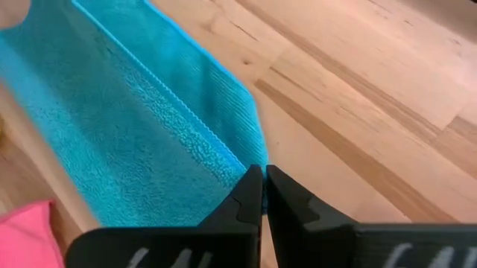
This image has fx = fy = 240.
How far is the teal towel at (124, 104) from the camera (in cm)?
20.8
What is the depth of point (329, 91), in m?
0.175
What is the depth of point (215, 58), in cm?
19.6
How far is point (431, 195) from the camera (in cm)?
15.1
